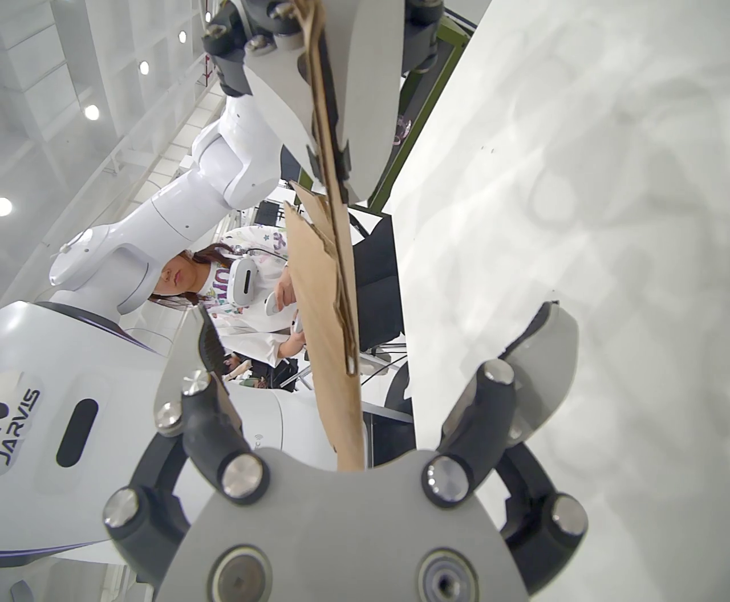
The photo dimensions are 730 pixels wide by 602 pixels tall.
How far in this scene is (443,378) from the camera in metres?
0.334

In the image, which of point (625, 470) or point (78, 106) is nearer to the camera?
point (625, 470)

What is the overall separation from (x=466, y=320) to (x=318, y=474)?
0.940ft

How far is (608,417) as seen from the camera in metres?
0.159

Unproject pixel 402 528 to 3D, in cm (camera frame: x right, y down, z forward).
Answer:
(0.8, 4.6, 4.7)

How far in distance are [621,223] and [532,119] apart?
14.6 cm

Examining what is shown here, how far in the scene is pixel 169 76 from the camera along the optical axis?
4409 millimetres

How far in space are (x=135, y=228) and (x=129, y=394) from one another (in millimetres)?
244

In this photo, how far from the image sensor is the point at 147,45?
12.329 ft

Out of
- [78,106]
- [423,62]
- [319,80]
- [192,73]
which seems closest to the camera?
[319,80]

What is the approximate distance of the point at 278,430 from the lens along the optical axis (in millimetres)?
427

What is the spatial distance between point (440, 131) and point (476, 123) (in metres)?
0.103

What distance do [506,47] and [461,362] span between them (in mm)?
371

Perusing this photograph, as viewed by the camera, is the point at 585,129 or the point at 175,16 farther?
the point at 175,16

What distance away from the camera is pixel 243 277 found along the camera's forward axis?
2.755 ft

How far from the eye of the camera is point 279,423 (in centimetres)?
43.4

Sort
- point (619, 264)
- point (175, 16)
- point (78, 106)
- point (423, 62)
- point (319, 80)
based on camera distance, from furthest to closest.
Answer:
point (175, 16) → point (78, 106) → point (619, 264) → point (423, 62) → point (319, 80)

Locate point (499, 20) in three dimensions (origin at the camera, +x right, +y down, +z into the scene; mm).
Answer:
(174, -327, 307)

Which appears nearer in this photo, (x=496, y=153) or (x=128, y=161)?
(x=496, y=153)

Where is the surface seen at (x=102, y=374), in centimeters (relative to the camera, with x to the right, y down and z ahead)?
(-30.4, 10.7, 29.8)

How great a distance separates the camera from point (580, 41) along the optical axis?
204 millimetres

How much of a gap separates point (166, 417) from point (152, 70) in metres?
6.254

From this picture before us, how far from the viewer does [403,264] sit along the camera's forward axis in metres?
0.498
